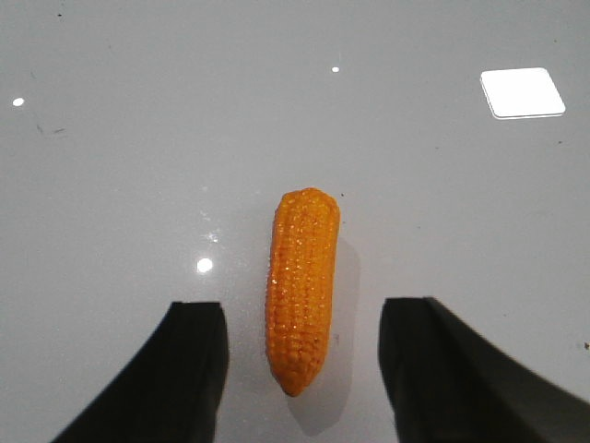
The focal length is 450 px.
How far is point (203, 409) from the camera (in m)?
0.085
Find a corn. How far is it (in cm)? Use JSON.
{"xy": [308, 214], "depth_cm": 30.2}
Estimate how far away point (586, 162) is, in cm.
36.3
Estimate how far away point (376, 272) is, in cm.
32.1
